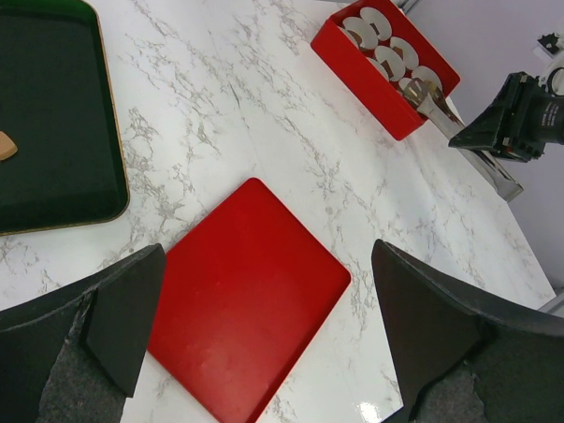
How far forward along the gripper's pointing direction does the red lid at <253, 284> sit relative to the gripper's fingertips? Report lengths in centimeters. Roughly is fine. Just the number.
13
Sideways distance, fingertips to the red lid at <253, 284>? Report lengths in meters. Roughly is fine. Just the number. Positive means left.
0.02
